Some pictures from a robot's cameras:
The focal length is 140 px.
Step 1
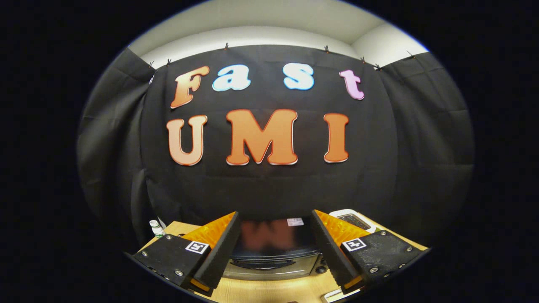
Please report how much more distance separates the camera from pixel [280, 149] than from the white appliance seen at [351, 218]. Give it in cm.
25.7cm.
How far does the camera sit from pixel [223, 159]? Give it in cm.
63.8cm.
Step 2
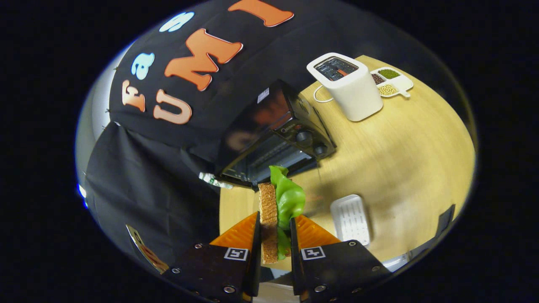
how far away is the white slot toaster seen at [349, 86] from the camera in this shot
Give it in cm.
21.2cm.
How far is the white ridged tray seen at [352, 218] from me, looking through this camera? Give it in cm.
23.8cm.
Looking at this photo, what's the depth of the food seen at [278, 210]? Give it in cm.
12.5cm.
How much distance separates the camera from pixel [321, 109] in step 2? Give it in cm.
46.3cm.
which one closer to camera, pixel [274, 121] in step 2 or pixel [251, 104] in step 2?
Pixel [274, 121] in step 2.
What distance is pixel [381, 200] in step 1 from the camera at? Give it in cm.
71.4cm.
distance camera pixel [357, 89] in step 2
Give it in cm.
21.6cm.
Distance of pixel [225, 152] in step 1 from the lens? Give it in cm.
63.6cm.
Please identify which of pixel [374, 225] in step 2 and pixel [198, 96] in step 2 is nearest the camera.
Pixel [374, 225] in step 2.
